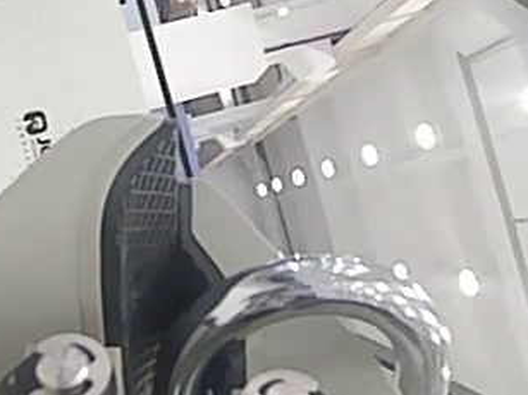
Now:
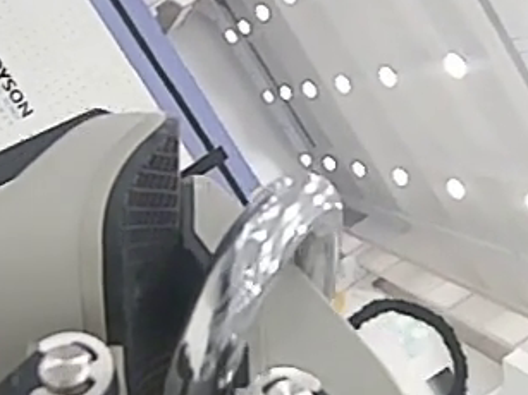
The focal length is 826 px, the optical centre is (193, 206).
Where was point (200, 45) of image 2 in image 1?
[230, 189]
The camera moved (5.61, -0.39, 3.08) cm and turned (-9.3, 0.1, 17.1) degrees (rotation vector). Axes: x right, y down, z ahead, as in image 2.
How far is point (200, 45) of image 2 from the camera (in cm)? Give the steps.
Match in image 1: (230, 189)
Lens distortion: small
Corrected for the turn = (230, 189) rotated by (9.3, -0.1, -17.1) degrees = (202, 45)
Parallax in x = 202 - 200 = 2 px, too small to triangulate
Estimated depth: about 744.5 cm
